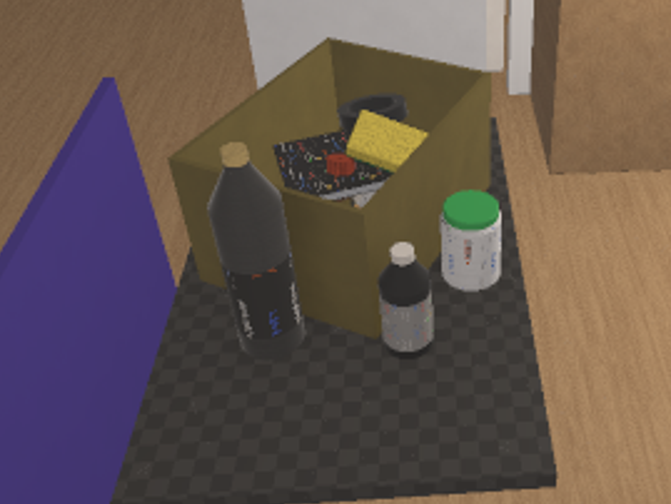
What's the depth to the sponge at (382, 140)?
Approximately 1203 mm

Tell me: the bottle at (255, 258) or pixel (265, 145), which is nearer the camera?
The bottle at (255, 258)

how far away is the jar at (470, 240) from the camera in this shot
Approximately 1155 mm

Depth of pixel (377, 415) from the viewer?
Approximately 1071 mm

